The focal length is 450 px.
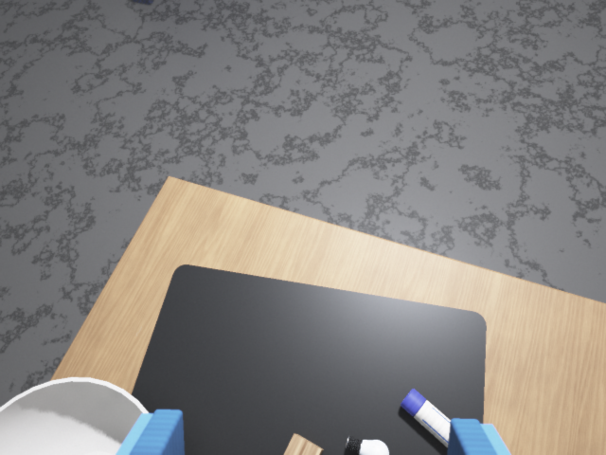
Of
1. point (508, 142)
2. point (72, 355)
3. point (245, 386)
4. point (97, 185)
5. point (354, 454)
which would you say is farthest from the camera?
point (97, 185)

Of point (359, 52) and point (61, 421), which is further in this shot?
point (359, 52)

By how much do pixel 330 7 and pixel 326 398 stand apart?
4.941 feet

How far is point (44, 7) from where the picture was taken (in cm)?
175.4

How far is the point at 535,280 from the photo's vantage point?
107.6 cm

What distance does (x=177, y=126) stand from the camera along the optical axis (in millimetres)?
1410

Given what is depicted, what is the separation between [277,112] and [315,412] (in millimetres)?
1135

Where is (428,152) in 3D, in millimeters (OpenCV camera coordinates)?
(355, -213, 1268)

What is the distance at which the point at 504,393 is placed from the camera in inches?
14.87

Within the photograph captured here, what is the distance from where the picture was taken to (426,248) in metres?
1.141

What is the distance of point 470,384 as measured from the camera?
0.383 meters

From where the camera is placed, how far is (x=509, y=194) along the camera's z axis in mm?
1182

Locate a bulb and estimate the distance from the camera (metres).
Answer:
[366, 446], 0.355 metres

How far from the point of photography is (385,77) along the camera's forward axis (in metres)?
1.407

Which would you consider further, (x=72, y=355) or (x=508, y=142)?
(x=508, y=142)

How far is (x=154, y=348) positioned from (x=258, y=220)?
0.532 ft

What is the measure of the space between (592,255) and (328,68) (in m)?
0.925

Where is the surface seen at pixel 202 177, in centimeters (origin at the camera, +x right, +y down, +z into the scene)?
(-29.6, -14.6, 131.4)
